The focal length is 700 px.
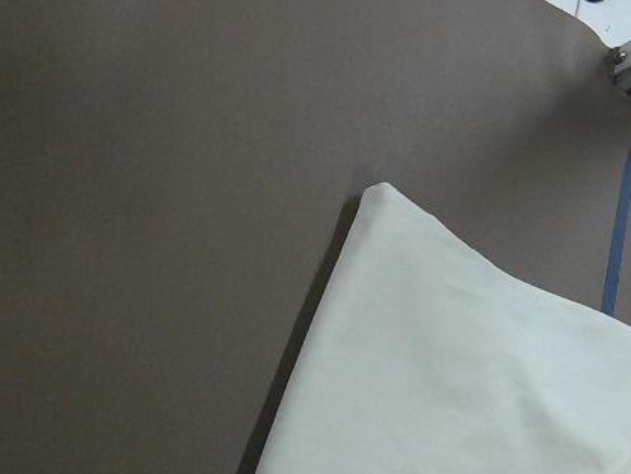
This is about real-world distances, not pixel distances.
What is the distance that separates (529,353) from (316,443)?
0.13 metres

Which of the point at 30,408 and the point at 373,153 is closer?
the point at 30,408

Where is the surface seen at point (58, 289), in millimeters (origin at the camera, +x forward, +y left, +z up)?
(285, 101, -20)

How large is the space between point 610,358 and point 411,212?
0.15 m

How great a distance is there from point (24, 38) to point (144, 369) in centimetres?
14.8

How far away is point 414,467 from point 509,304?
10.3 cm

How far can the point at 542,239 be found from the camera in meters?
0.40

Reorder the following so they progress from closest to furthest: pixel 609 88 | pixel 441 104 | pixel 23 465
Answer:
pixel 23 465 → pixel 441 104 → pixel 609 88

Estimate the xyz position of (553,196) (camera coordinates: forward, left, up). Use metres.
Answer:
(0.411, -0.142, 0.024)

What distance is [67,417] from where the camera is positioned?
0.28m

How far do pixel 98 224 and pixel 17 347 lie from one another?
57 millimetres

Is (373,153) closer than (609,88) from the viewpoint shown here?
Yes

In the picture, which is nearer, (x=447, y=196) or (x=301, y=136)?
(x=301, y=136)

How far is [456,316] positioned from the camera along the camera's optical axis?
36.1 centimetres

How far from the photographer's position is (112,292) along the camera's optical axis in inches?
11.57

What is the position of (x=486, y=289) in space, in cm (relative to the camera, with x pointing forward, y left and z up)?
(37.5, -9.2, -2.8)

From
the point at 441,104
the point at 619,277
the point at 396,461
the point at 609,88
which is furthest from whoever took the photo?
the point at 609,88

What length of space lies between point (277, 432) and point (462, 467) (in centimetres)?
9.9

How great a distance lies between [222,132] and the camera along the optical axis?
1.083 ft

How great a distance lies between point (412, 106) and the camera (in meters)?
0.38

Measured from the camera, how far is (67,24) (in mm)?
310

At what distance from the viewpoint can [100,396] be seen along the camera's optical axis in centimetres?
28.3

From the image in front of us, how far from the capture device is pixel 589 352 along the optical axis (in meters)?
0.40
